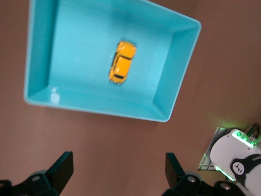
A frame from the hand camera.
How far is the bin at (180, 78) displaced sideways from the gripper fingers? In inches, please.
right: 5.1 in
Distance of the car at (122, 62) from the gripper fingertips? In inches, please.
10.6 in
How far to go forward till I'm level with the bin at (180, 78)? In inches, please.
8.9 in
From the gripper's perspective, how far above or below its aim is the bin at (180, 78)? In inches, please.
up: 3.3 in
